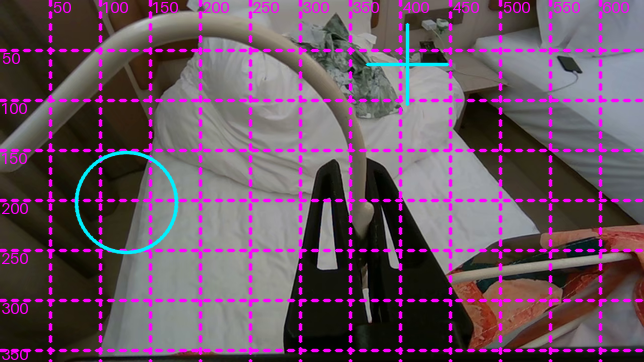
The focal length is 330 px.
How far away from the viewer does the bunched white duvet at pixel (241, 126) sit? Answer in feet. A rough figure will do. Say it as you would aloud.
three feet
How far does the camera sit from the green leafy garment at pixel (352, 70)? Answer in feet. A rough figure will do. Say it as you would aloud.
three feet
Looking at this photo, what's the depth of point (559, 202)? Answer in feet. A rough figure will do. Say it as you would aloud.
six feet
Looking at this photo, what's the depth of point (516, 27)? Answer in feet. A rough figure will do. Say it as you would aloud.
seven feet
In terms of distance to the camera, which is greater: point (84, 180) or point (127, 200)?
point (127, 200)
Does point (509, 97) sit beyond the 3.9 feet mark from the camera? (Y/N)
Y
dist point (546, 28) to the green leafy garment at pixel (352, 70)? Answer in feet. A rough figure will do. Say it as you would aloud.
four feet
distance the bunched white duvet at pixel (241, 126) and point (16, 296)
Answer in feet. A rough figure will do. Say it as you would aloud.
three feet
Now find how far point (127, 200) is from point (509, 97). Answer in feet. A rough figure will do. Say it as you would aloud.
seven feet
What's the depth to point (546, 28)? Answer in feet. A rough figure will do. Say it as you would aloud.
five feet
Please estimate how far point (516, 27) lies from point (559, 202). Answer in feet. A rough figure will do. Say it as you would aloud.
four feet
